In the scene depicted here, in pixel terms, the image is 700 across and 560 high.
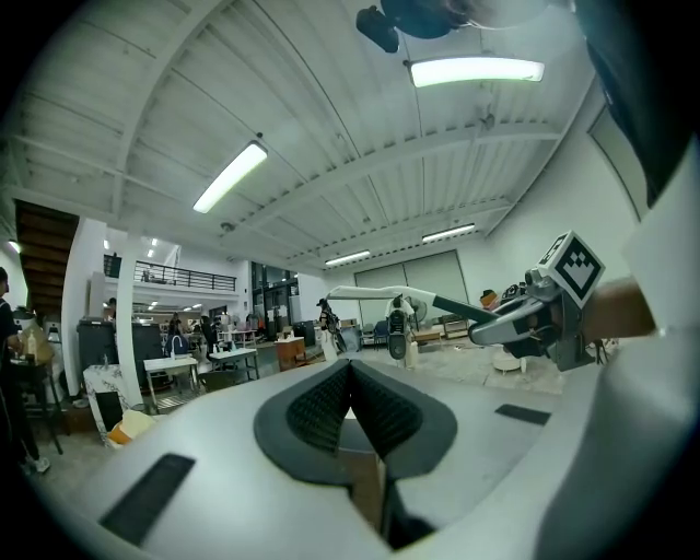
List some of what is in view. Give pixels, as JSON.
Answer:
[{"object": "squeegee", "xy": [377, 294]}]

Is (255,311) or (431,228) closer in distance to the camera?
(431,228)

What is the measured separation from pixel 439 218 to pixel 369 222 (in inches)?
58.83

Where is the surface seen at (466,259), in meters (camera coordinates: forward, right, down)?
(4.460, 3.588, -0.601)

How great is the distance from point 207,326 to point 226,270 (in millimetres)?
4682

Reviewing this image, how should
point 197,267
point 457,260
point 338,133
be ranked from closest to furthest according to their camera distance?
point 338,133
point 457,260
point 197,267

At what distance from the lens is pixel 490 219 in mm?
3535

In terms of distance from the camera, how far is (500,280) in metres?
4.01

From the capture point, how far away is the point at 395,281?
5137 millimetres

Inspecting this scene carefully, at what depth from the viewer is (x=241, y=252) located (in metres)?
3.12

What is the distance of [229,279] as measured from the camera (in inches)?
240.34

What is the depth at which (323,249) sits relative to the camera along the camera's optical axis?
4162mm

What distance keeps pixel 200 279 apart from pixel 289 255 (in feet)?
15.17

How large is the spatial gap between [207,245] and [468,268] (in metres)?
6.57

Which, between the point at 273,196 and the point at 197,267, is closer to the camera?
the point at 273,196

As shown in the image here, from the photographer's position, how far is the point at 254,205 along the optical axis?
2.13 metres

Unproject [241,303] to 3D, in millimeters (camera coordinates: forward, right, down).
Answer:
(6098, -4491, 1007)

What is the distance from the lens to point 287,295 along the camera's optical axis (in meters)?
5.87
